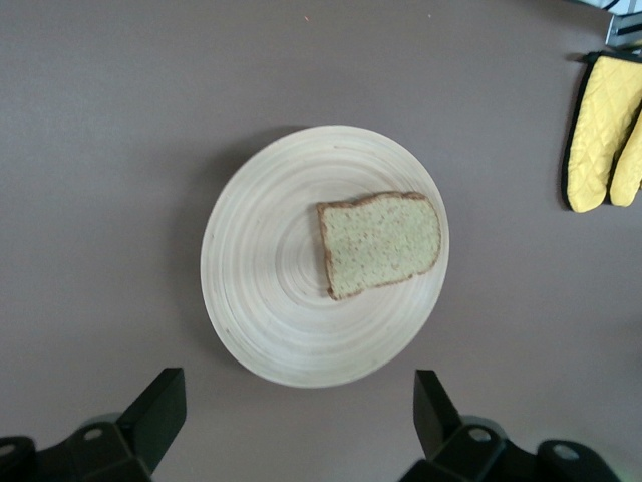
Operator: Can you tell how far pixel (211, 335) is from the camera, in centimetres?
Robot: Roughly 44.7 centimetres
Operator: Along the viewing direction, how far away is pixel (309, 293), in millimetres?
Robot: Roughly 468 millimetres
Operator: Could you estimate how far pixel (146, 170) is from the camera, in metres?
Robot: Roughly 0.382 metres
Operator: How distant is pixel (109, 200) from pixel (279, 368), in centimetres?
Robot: Roughly 25.3 centimetres
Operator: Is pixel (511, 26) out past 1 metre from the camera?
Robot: No
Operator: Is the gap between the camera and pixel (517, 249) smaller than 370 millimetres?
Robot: No
